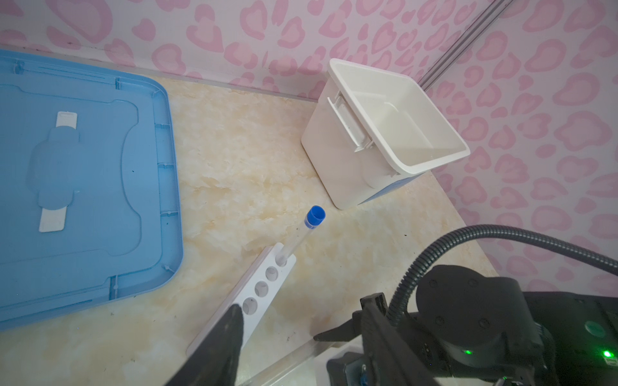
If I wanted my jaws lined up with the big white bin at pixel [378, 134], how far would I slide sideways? right by 12.0 cm
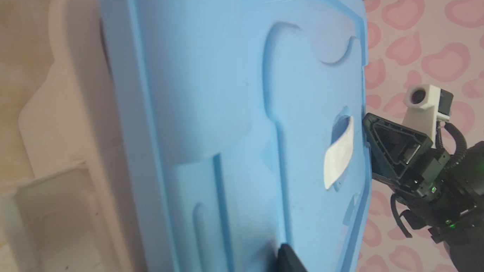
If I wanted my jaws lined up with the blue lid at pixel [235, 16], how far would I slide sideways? right by 0.3 cm
